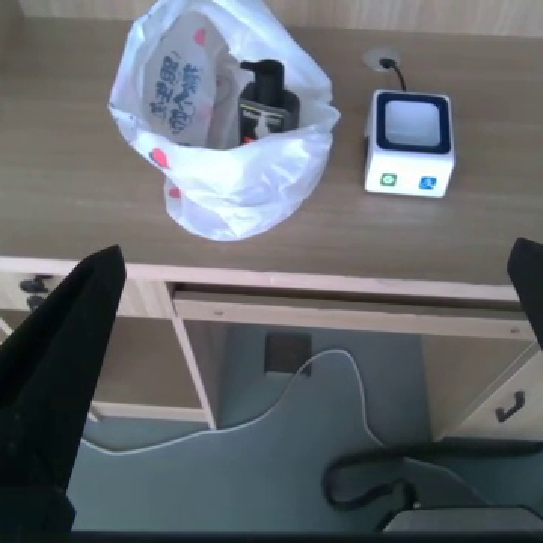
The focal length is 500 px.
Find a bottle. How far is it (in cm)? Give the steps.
Location: (266, 103)
Edges: (240, 103), (298, 99)
Size in the image = √((298 − 240)² + (103 − 99)²) = 58 px
Physical size ≈ 6.2 cm
Distance = focal length × physical size ÷ size in the image = 500 × 6.2 ÷ 58 = 53.4 cm
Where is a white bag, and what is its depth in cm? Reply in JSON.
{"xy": [236, 187], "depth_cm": 50.2}
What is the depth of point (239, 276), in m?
0.539
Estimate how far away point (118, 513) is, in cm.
106.5
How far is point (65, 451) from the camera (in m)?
0.099
